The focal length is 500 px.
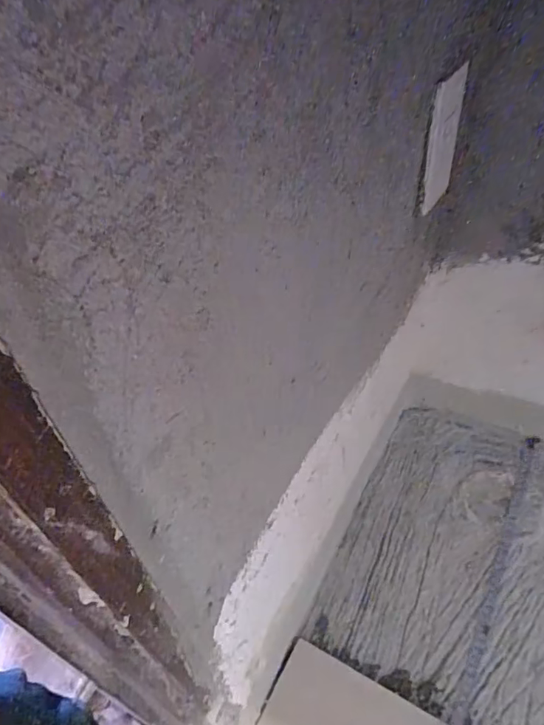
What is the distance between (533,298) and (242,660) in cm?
52.0

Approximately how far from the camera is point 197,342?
21.9cm

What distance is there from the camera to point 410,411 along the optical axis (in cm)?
82.1

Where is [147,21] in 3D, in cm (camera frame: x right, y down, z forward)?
(-3.5, -9.6, 14.4)

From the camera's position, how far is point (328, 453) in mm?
481

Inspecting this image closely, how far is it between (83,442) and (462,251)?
0.562 m

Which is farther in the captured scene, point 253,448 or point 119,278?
point 253,448

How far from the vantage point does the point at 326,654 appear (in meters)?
0.560

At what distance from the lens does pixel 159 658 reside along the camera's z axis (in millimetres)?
278

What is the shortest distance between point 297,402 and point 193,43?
0.789 ft

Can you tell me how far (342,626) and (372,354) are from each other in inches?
13.19

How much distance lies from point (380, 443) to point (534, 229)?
13.58 inches

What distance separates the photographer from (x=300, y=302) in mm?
311

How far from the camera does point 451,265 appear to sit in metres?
0.634

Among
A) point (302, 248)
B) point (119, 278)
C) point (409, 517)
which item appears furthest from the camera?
point (409, 517)

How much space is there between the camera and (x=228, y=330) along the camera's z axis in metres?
0.239

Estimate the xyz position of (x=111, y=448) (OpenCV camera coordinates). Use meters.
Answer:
(-0.059, 0.032, 0.186)

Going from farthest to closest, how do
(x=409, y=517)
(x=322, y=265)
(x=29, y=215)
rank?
1. (x=409, y=517)
2. (x=322, y=265)
3. (x=29, y=215)

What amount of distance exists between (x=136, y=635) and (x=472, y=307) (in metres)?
0.571

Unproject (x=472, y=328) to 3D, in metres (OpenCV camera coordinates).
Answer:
(0.276, -0.046, 0.685)

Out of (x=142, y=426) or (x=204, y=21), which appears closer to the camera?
(x=204, y=21)

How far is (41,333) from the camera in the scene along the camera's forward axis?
143mm

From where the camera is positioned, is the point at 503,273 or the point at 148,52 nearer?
the point at 148,52
